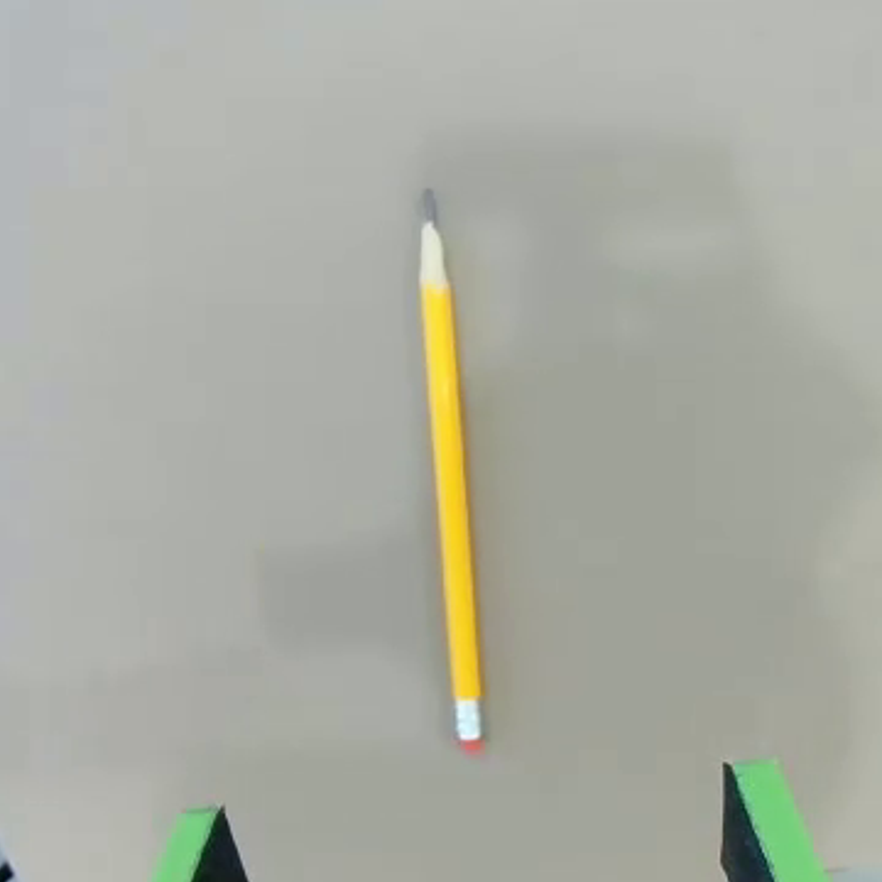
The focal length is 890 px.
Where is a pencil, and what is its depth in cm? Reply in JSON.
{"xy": [429, 256], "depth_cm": 22.6}
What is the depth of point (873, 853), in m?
0.258
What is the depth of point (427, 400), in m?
0.241
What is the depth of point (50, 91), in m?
0.232
